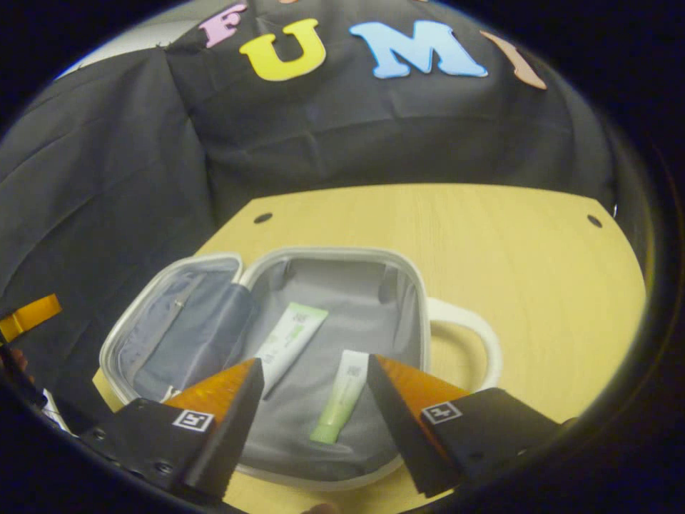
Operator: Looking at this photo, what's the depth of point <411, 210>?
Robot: 45.6 cm
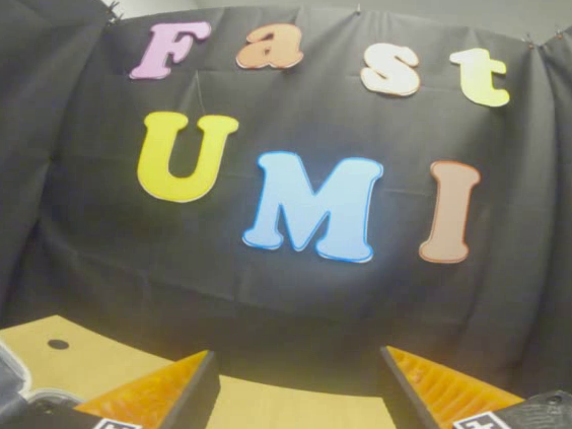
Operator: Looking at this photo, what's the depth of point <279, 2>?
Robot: 221.7 cm
